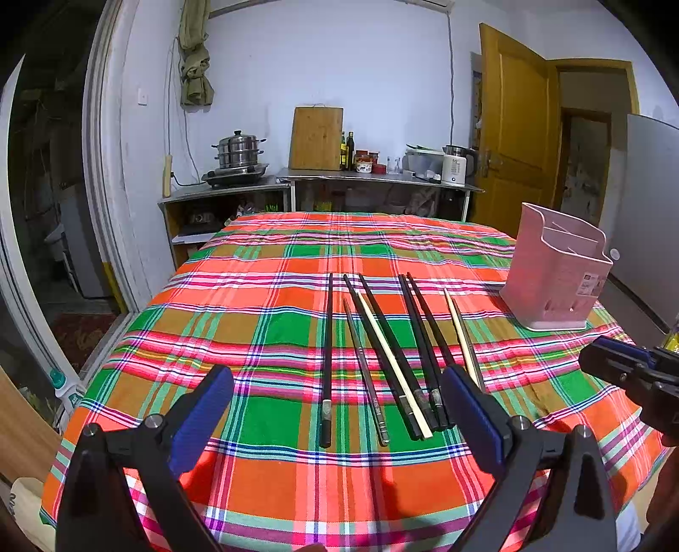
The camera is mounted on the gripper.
- Find the real distance, not the image one, between point (279,123) and point (340,130). Report lengths in cm.
- Estimated: 40 centimetres.
- what is distance between point (366,398) and point (202,193)
Report lengths in cm.
- approx 132 centimetres
- Does point (233,215) sit beyond the 60 centimetres mark from the camera?
- yep
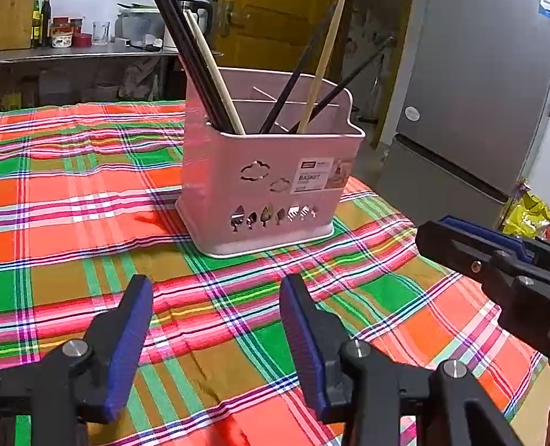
- Find the real distance, not the image one, between point (218,405) and point (98,125). Report lengths in cm.
- Estimated: 43 centimetres.
- what is distance between point (269,27) and point (247,430)
Report lengths in cm.
- approx 183 centimetres
- Does point (269,27) sit beyond the 100 centimetres mark from the camera?
- yep
